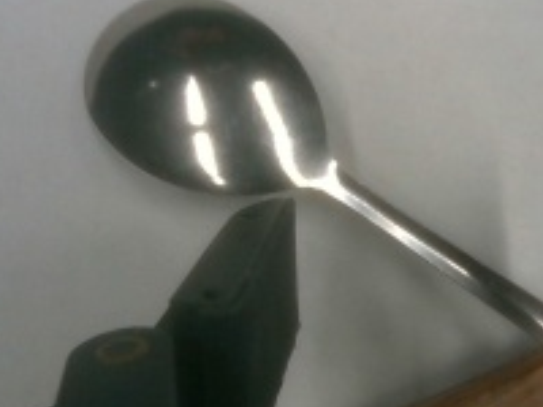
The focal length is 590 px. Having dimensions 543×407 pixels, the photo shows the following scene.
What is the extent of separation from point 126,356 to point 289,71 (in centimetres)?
6.9

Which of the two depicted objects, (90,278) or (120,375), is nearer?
(120,375)

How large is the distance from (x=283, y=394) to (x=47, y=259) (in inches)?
2.13

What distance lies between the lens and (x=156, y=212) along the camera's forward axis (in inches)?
4.95

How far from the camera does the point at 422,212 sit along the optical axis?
0.405 feet

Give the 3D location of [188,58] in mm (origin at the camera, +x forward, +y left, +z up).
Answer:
(118, 15, 28)

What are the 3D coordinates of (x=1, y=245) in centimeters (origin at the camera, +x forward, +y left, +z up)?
(12.7, 5.2, -0.8)

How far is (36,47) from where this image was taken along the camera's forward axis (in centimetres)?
12.8

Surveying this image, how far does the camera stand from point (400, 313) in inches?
4.83

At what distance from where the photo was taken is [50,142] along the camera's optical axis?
0.417 ft

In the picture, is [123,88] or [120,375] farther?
[123,88]

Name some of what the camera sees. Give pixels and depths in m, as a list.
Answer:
- shiny steel spoon [215, 112]: 0.117 m

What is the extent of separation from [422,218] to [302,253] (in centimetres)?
2.6

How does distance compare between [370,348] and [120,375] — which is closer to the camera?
[120,375]

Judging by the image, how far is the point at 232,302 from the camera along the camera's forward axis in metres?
0.07

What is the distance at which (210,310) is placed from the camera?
0.221 feet

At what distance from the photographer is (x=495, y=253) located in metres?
0.12

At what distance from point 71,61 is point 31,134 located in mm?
17
